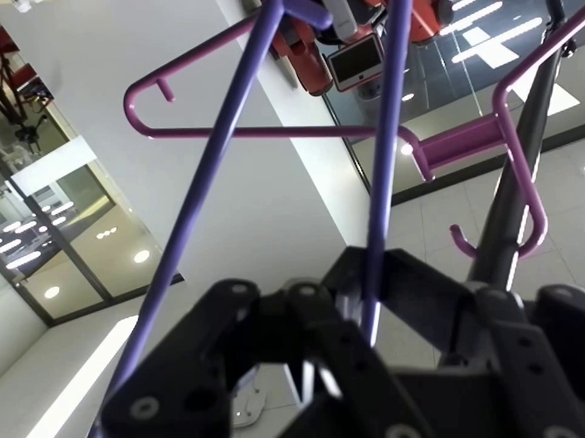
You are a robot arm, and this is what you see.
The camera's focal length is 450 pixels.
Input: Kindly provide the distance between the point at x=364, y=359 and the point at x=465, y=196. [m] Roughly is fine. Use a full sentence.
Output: The distance from the point at x=364, y=359 to the point at x=465, y=196 is 2.8 meters.
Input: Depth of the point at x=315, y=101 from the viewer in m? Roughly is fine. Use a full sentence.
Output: Along the camera's viewing axis, the point at x=315, y=101 is 2.7 meters out.
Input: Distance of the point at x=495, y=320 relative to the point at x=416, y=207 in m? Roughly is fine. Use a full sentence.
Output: The distance of the point at x=416, y=207 from the point at x=495, y=320 is about 2.9 meters.
